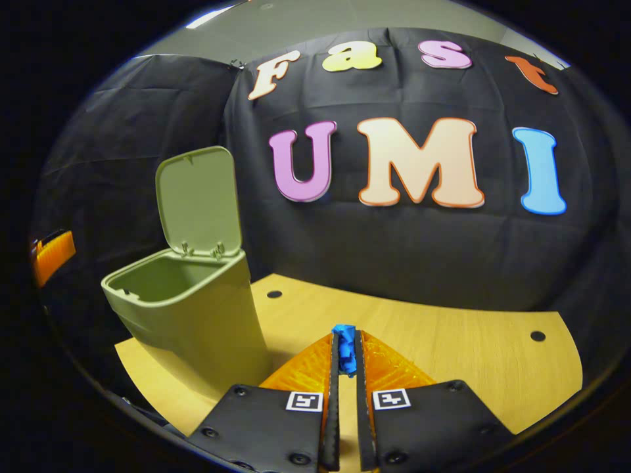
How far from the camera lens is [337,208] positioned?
0.696 meters

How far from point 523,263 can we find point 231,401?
2.315 feet

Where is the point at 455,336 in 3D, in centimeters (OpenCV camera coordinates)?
(34.2, 27.4, 39.9)

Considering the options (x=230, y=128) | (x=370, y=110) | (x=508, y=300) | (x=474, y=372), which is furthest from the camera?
(x=230, y=128)

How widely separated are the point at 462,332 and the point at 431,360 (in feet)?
0.495

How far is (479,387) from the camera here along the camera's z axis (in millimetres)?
214

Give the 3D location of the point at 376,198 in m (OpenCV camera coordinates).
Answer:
(0.178, -0.134, 0.620)

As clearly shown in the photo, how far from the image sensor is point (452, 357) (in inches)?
12.83

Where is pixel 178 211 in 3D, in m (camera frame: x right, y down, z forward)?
(-0.249, -0.057, 0.333)

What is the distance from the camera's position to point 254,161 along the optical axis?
0.858m

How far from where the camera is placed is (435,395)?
4.9 centimetres

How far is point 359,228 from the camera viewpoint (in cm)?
66.8

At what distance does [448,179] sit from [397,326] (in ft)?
1.550

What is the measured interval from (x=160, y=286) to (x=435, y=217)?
690 mm

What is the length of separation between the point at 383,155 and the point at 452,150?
0.206 metres

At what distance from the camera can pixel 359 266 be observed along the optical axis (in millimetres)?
695

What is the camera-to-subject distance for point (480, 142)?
41.7 centimetres

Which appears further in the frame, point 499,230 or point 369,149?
point 369,149

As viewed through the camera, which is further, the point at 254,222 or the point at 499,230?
the point at 254,222

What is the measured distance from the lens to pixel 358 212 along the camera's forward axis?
0.660 meters

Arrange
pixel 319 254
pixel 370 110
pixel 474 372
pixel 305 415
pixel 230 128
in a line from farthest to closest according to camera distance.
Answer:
pixel 230 128
pixel 319 254
pixel 370 110
pixel 474 372
pixel 305 415

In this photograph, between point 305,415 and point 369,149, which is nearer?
point 305,415

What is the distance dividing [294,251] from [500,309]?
2.533ft
